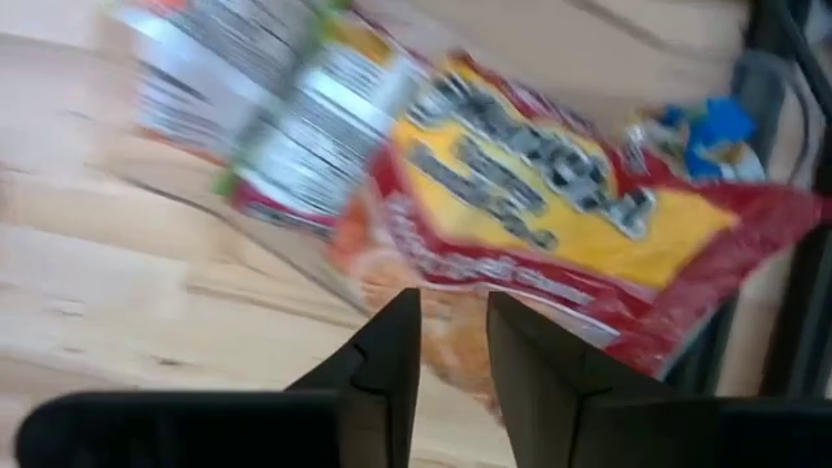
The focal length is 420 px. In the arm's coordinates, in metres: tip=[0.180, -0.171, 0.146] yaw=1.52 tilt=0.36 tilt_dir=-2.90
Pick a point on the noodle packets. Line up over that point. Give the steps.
Noodle packets: at (546, 221)
Where the gripper would land: (459, 289)
Offset right in the image ≈ 0.028 m
Offset up in the image ≈ 0.023 m
Image right, in the arm's axes = (cos(yaw), sin(yaw)) = (cos(1.52), sin(1.52)) = (0.051, 0.999)
Image up, in the arm's axes = (-sin(yaw), cos(yaw)) = (-0.999, 0.051)
Move = offset right * image right + offset up * image up = 0.028 * (0.051, 0.999) + 0.023 * (-0.999, 0.051) = (-0.022, 0.029) m
Target = tip + move = (0.180, -0.171) + (-0.022, 0.029) = (0.158, -0.142) m
Length of the move = sqrt((-0.022)^2 + 0.029^2) = 0.036 m
Lined up already (within 0.02 m)? 0.036 >= 0.02, so no
